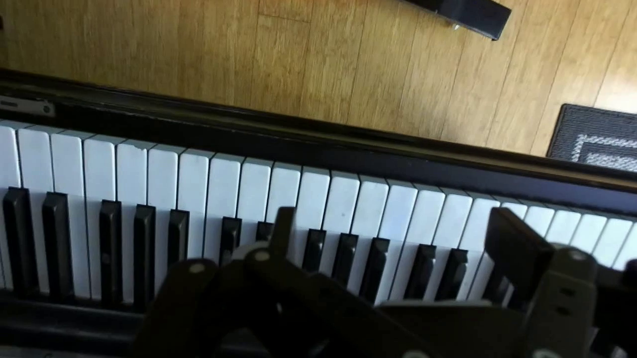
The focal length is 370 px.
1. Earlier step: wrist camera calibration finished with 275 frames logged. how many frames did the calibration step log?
The calibration step logged 275 frames.
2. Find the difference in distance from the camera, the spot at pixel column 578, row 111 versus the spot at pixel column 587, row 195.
71.6 cm.
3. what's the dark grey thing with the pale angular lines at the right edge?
It looks like the corner of a patterned rug or mat lying on the floor.
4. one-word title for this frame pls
Piano
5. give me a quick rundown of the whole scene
The camera looks down on a row of black and white piano keys running across the frame, with dark gripper parts in front of them along the bottom. Beyond the dark edge of the instrument is a light wood plank floor. Part of a dark grey mat with a pale pattern shows at the right, and a black object pokes in at the top.
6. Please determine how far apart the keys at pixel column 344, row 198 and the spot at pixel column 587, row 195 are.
21.0 cm.
